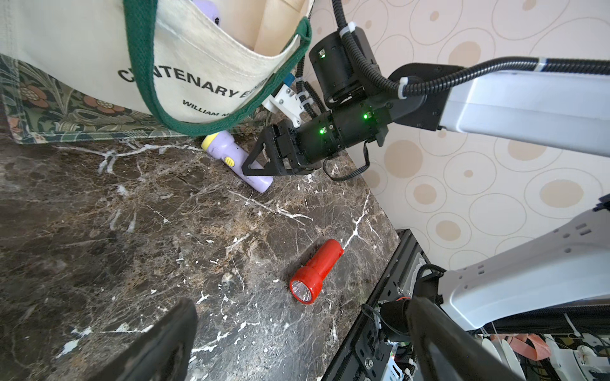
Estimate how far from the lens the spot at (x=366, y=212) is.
21.9 inches
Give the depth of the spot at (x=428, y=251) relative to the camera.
25.4 inches
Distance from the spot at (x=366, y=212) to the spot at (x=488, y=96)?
15.2 inches
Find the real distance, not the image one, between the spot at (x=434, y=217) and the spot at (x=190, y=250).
24.3 inches
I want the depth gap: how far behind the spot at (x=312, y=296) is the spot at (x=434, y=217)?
11.6 inches
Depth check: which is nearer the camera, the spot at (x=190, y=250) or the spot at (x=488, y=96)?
The spot at (x=488, y=96)
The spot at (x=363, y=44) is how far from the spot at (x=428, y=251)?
23.9 inches
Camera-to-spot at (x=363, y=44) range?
9.4 inches
